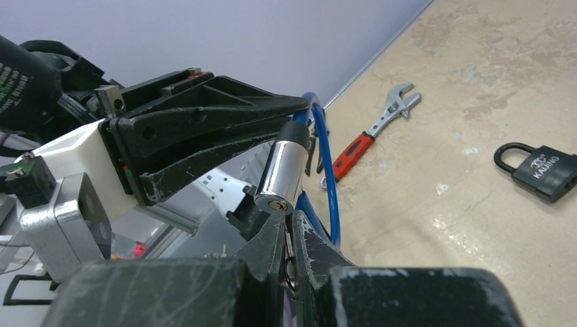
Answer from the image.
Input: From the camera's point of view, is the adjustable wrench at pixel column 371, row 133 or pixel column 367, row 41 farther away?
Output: Pixel column 367, row 41 is deeper.
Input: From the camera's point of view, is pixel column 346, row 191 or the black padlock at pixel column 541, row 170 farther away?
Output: Pixel column 346, row 191 is deeper.
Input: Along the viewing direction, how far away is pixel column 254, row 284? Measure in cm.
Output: 4.0 cm.
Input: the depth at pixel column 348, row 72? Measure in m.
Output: It's roughly 0.738 m from the lens.
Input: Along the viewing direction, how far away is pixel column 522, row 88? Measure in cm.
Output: Roughly 42.4 cm from the viewpoint.
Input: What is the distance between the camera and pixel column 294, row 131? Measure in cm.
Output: Looks like 18.3 cm.
